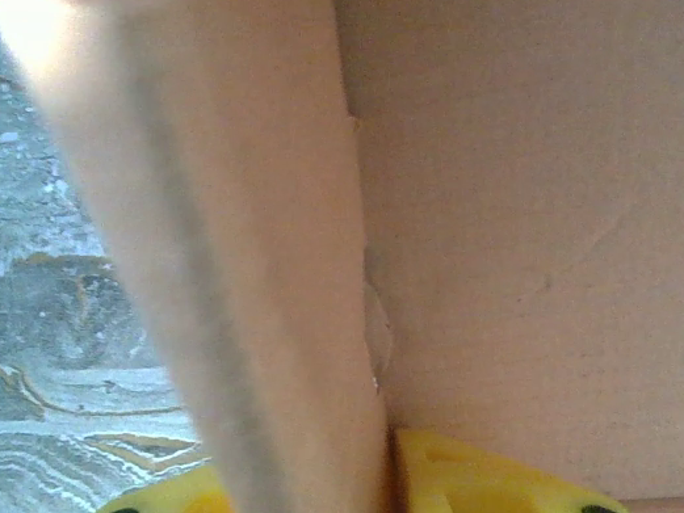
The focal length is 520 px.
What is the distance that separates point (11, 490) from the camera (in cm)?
10.1

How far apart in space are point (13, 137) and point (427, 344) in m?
0.11

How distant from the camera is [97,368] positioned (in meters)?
0.11

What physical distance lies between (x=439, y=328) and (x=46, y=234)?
91 mm

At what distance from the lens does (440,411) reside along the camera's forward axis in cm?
9.9

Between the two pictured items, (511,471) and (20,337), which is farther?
(20,337)

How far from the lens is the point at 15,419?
10.6 centimetres

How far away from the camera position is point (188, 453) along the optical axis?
106mm

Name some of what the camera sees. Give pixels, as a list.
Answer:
- paper box (553, 213)

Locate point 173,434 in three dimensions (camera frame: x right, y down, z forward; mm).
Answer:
(-35, 37, 107)

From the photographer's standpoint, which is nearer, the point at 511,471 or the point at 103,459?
the point at 511,471

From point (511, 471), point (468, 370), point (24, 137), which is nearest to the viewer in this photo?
point (511, 471)

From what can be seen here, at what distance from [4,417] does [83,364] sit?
18mm

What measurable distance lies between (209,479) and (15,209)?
0.282ft

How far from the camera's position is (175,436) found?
0.351 ft

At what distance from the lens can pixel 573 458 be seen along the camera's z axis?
9.8cm

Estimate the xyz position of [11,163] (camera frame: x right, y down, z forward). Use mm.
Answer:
(-79, -22, 123)

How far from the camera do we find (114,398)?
10.8cm
